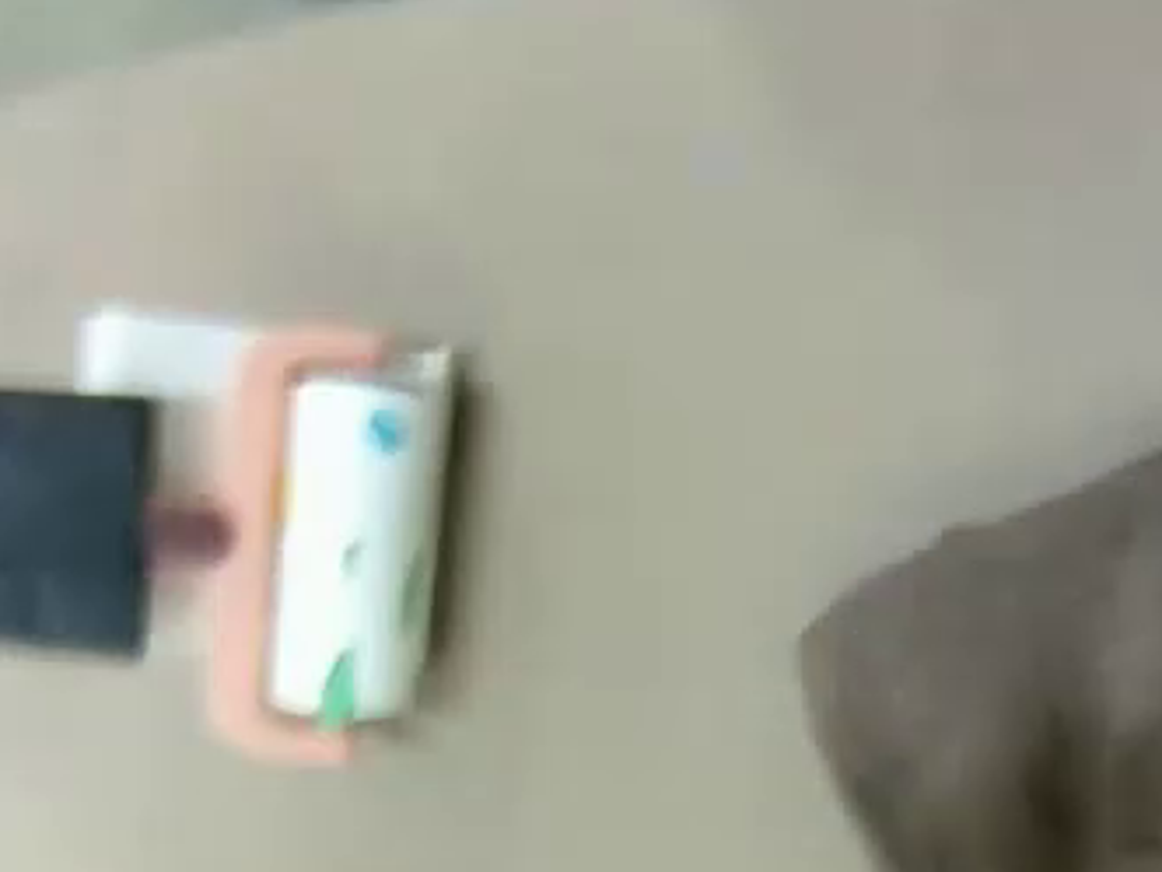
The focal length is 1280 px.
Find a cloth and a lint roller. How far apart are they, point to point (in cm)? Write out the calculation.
Cloth: at (1090, 716), depth ~ 28.3 cm
Lint roller: at (334, 418), depth ~ 36.1 cm
Offset in the image plane ~ 20.8 cm
Depth offset = 36.1 - 28.3 = 7.8 cm
Total distance = sqrt(offset in the image plane**2 + depth offset**2) = sqrt(20.8**2 + 7.8**2) = 22.2 cm
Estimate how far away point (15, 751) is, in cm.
57.3
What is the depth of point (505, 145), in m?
0.40
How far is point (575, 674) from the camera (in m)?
0.38
